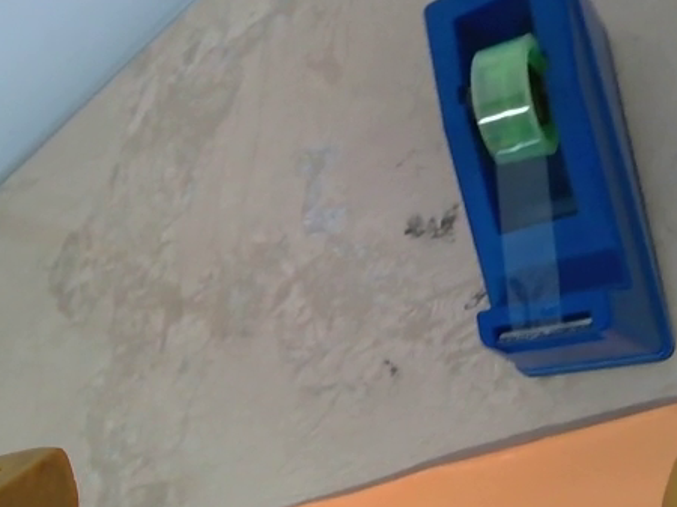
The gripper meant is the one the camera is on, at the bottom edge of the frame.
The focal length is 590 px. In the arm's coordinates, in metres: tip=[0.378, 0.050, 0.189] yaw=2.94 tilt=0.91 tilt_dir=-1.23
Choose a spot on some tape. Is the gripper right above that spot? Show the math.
Tape: pixel (510, 110)
Where the gripper would land: (620, 458)
Error right in the image ~ -0.004 m
Error up in the image ~ 0.115 m
Image right, in the arm's axes = (cos(yaw), sin(yaw)) = (cos(2.94), sin(2.94)) = (-0.980, 0.200)
Image up, in the arm's axes = (-sin(yaw), cos(yaw)) = (-0.200, -0.980)
Move = error right * image right + error up * image up = -0.004 * (-0.980, 0.200) + 0.115 * (-0.200, -0.980) = (-0.019, -0.114) m
Target = tip + move = (0.378, 0.050) + (-0.019, -0.114) = (0.359, -0.064) m
Length of the move = sqrt((-0.019)**2 + (-0.114)**2) = 0.116 m
Lined up (within 0.02 m)? 0.116 >= 0.02, so no
